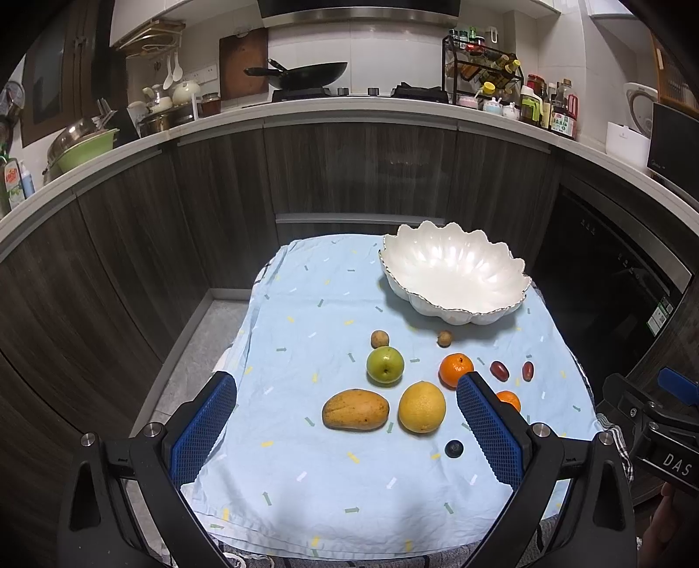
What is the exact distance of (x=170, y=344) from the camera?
2.767 ft

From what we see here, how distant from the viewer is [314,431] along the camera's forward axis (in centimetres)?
28.4

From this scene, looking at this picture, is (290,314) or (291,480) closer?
(291,480)

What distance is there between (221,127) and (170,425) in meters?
0.906

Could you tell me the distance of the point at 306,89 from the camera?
2.448ft

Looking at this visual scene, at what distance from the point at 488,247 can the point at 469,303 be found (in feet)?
0.504

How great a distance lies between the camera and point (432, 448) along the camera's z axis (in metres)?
0.262

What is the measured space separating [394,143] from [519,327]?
1.998ft

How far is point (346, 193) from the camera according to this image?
81.4cm

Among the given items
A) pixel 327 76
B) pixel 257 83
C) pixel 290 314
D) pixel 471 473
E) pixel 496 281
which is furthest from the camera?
pixel 257 83

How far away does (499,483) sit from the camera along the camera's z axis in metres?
0.213

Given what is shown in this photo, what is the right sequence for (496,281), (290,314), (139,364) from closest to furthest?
(290,314)
(496,281)
(139,364)

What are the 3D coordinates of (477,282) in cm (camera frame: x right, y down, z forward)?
(26.2, -2.9, 49.1)

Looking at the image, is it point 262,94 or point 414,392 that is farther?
point 262,94

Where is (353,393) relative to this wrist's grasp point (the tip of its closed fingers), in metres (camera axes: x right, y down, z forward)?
(0.008, 0.074, 0.164)

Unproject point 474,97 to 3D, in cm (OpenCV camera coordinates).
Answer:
(51.3, -80.1, 76.0)

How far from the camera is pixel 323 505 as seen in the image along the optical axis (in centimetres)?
21.5

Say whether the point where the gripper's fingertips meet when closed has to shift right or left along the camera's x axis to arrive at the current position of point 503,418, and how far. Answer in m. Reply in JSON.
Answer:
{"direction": "right", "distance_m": 0.052}

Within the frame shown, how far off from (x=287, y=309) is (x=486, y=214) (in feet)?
2.465

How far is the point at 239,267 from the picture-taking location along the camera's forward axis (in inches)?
40.81

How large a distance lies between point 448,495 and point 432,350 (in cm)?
21.2

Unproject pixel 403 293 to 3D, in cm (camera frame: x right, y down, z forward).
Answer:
(8.7, -0.6, 40.5)

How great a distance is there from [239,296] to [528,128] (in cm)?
129.9

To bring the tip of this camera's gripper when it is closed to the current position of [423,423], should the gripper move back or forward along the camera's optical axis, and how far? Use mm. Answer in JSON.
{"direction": "forward", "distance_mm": 124}

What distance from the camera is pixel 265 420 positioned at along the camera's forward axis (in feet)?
0.960

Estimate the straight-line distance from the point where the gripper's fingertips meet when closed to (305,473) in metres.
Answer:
0.197

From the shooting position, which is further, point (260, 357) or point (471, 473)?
point (260, 357)
